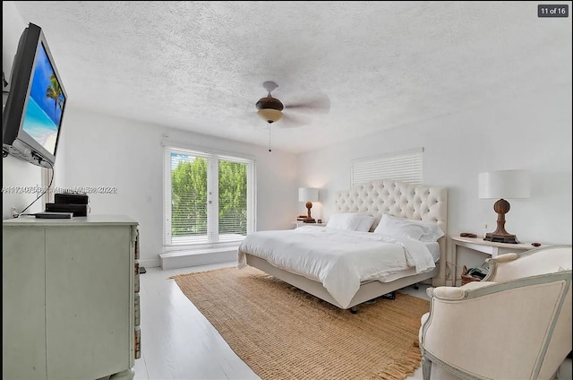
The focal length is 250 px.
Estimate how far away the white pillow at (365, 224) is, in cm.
406.6
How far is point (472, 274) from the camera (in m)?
2.78
